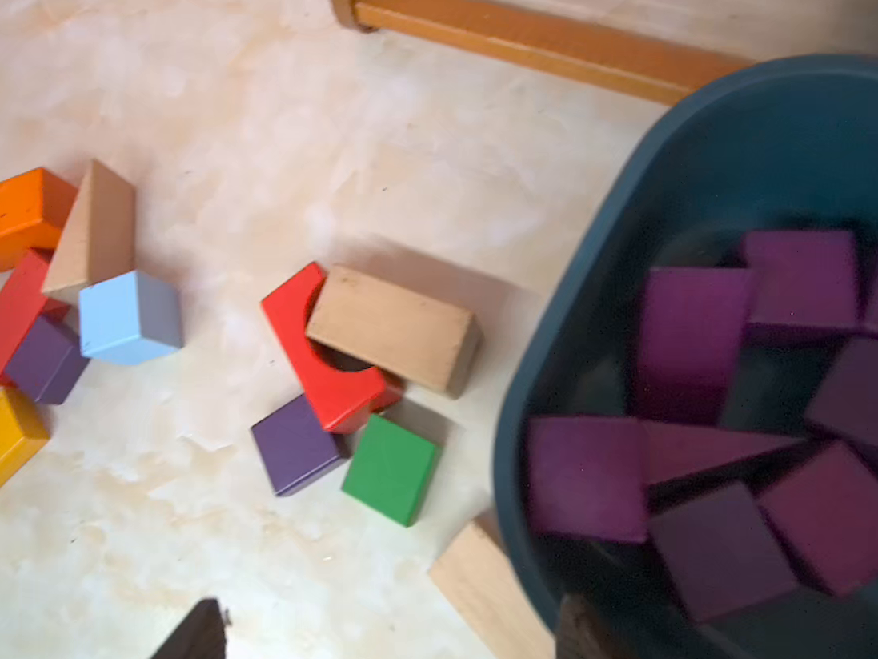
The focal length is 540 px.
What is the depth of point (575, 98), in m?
0.232
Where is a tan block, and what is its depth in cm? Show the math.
Position in the image: (415, 335)
Edges: (381, 367), (408, 290)
Size in pixels = sqrt((408 - 381)**2 + (367 - 290)**2) = 82 px
Actual size ~ 2.9 cm
Distance from the camera = focal length * actual size / size in pixels = 540 * 2.9 / 82 = 19.1 cm
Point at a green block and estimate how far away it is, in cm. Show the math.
Position in the image: (389, 469)
Edges: (354, 452), (426, 488)
Size in pixels = sqrt((426 - 354)**2 + (488 - 452)**2) = 80 px
Actual size ~ 3.0 cm
Distance from the camera = focal length * actual size / size in pixels = 540 * 3.0 / 80 = 20.2 cm
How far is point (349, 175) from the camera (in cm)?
25.3
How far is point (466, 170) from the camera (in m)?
0.238
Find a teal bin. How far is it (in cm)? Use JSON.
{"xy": [815, 142], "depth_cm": 16.1}
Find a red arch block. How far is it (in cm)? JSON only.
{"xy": [346, 395], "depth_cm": 20.0}
